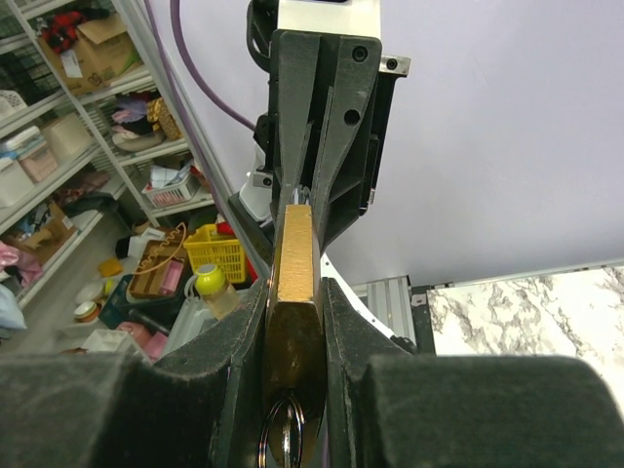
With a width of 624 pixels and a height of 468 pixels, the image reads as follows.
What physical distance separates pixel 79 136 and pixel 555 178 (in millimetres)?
2391

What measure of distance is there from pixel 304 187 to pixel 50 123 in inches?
96.58

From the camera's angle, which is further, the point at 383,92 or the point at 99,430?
the point at 383,92

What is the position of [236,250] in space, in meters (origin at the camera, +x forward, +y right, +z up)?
(1.934, -0.394, -0.070)

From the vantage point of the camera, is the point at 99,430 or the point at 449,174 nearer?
the point at 99,430

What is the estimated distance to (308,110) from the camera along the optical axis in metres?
0.195

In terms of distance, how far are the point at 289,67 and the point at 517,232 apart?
27.70 inches

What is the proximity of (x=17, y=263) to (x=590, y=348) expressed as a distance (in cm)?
205.7

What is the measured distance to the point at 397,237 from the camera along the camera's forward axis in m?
0.797

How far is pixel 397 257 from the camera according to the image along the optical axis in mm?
832

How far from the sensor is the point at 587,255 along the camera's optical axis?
774mm

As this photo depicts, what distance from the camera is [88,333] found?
6.857ft

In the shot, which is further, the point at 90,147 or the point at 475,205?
the point at 90,147

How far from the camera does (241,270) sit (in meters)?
1.975

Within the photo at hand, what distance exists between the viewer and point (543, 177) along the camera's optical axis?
2.236 ft

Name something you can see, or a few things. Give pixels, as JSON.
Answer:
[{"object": "key ring", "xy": [286, 436]}]

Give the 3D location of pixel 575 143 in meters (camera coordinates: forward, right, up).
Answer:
(0.637, 0.440, 0.155)

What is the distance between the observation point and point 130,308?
204.1cm
